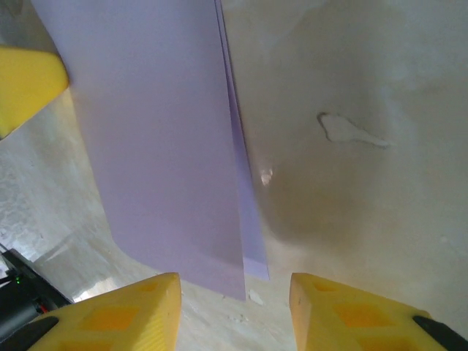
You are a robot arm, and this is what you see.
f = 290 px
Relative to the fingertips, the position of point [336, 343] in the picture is lower.
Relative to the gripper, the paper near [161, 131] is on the left.
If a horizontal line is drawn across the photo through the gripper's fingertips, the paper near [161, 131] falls above it.
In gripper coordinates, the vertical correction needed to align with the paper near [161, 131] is 4 centimeters up.
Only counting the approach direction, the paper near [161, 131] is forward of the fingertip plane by 4 centimeters.
